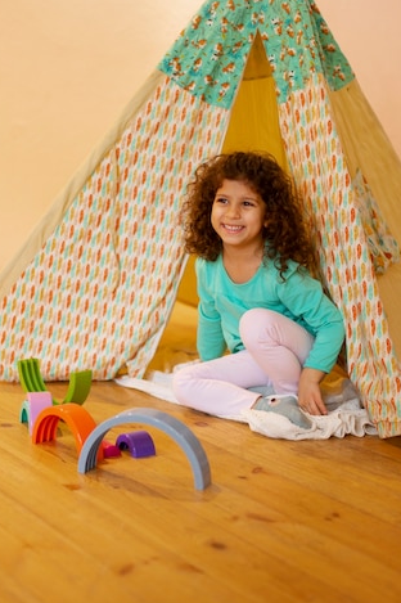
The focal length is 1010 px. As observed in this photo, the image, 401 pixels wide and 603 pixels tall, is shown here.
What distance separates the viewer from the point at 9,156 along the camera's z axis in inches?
165

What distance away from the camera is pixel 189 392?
2502 mm

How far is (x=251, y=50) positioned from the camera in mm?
2801

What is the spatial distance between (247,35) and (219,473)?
1.19 metres

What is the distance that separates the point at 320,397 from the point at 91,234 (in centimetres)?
79

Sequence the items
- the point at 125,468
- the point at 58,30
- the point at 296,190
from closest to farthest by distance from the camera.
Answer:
1. the point at 125,468
2. the point at 296,190
3. the point at 58,30

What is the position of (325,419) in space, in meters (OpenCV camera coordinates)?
(0.29, 0.27, 2.34)

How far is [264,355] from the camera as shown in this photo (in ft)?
7.91

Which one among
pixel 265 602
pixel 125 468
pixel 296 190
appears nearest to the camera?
pixel 265 602

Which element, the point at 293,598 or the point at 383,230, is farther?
the point at 383,230

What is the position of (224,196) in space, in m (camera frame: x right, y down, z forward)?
(0.06, -0.26, 2.49)

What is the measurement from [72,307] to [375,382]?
876mm

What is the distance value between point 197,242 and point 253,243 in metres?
0.16

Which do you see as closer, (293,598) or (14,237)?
(293,598)

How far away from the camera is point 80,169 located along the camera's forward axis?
8.91ft

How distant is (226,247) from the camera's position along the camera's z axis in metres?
2.55

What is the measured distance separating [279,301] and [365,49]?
9.39ft

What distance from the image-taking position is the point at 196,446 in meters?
1.98

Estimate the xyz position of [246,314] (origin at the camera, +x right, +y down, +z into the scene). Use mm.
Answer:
(110, 31, 2443)

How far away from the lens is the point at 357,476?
208 centimetres

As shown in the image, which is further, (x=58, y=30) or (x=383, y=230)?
(x=58, y=30)

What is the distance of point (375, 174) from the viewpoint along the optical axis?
2753 mm

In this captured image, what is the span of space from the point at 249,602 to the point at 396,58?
4051 mm
